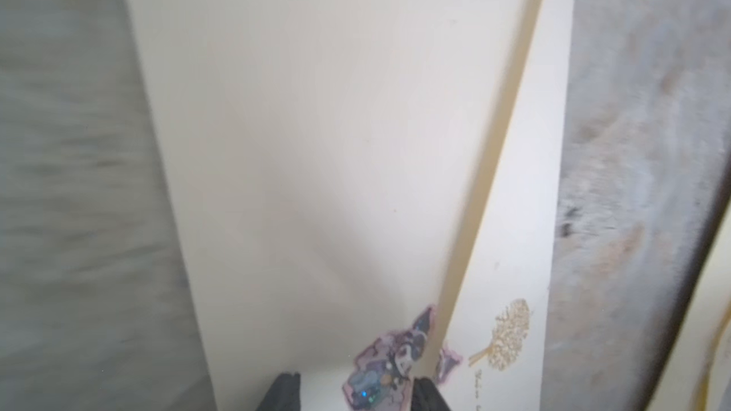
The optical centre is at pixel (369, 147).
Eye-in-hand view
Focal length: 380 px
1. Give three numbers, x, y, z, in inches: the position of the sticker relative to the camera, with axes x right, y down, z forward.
[0.4, 2.1, 4.3]
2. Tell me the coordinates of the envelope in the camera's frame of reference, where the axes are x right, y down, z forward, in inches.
[-0.2, -0.3, 3.4]
